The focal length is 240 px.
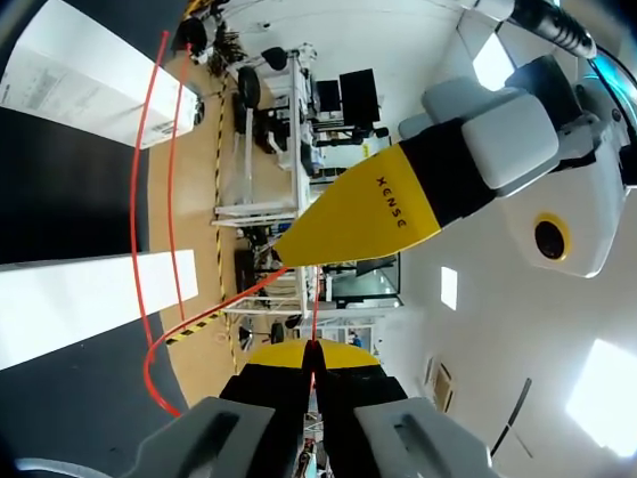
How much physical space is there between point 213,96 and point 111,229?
2062 mm

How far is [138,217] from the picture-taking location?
28.8 cm

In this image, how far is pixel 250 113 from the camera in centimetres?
211.7

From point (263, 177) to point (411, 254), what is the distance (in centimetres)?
371.3

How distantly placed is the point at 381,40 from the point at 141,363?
133.73 inches

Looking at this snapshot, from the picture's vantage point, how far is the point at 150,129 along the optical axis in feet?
0.760

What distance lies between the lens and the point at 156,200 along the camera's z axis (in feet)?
3.879

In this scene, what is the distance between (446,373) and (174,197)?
4.051 meters

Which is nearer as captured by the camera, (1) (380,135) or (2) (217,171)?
(2) (217,171)

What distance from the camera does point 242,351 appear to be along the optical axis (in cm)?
213.5

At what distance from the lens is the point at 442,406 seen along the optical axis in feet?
8.972

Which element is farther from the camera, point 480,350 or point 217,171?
point 480,350

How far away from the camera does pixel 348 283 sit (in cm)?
599.4

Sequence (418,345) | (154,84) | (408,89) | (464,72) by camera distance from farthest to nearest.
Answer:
(418,345), (408,89), (464,72), (154,84)

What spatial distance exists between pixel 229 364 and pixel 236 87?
2773 mm

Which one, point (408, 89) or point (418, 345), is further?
point (418, 345)

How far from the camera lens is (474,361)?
223.6 centimetres

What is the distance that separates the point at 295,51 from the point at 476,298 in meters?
3.335

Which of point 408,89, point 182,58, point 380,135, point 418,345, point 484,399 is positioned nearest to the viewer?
point 182,58

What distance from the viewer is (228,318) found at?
196.5cm

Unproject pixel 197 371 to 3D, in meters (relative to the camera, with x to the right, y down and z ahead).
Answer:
(-0.863, 0.956, 1.383)

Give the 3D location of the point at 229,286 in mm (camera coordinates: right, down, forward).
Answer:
(-799, 433, 2037)

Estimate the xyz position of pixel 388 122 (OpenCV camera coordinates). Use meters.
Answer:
(1.553, -2.569, 4.739)
